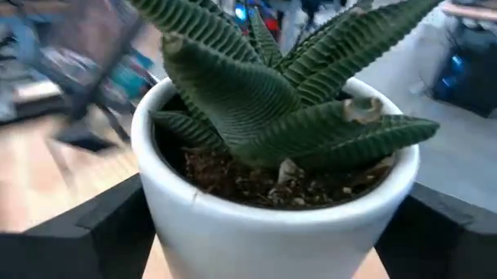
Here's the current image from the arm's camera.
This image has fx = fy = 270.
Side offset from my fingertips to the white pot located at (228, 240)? 12 millimeters to the left
